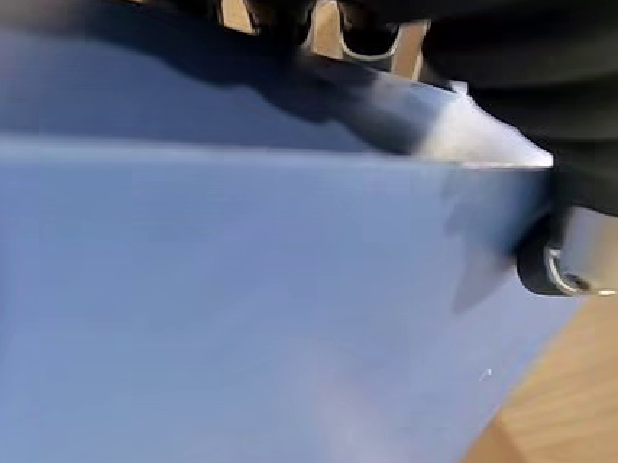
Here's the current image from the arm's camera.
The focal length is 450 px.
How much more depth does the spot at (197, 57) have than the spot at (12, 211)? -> 3 centimetres
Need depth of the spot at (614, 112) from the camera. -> 7 centimetres
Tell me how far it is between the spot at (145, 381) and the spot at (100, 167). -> 3 centimetres
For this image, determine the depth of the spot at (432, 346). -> 11 centimetres
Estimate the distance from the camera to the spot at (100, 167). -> 5 centimetres
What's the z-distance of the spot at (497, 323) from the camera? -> 13 centimetres
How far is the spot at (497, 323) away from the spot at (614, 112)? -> 8 centimetres
